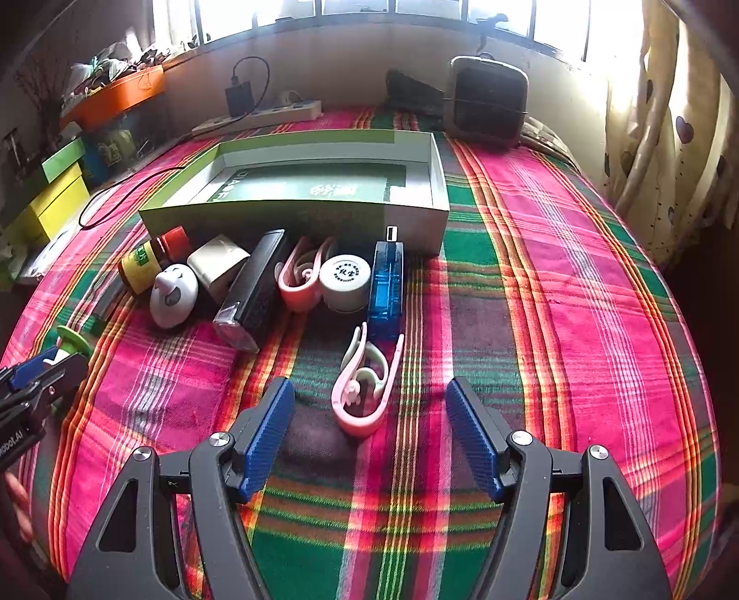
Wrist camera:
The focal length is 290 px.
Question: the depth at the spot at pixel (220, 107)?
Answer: about 46.7 cm

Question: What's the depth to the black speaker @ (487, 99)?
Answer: about 28.7 cm

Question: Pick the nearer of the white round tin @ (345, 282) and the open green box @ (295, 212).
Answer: the white round tin

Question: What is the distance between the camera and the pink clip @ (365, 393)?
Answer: about 11.3 cm

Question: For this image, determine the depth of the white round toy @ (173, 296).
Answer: about 13.6 cm

